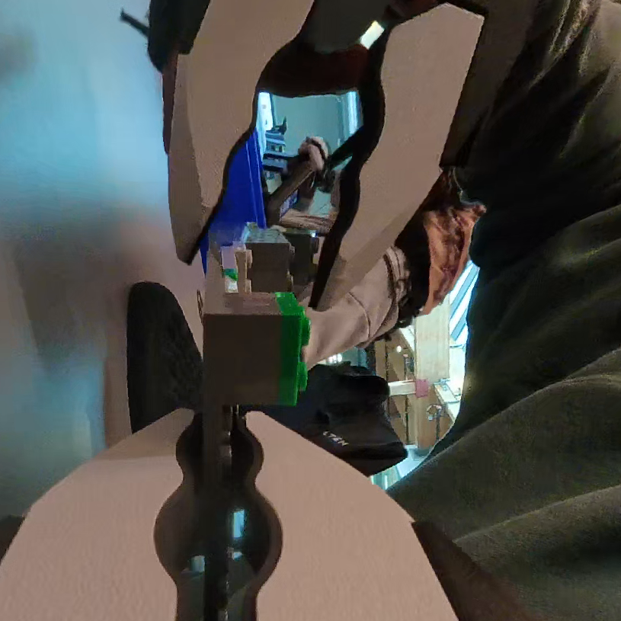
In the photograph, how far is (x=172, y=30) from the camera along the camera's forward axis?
0.21 meters

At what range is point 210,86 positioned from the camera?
0.19 m

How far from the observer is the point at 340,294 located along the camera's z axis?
0.21m

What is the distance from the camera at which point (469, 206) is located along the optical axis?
51.23 inches

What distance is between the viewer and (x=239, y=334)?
0.10 metres

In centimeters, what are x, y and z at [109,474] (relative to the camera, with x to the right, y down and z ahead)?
(-3.4, 2.8, 9.7)

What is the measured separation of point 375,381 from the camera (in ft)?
4.42

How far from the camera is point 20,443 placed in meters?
0.17

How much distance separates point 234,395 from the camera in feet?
0.34

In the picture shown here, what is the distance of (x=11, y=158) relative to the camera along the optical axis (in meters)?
0.21
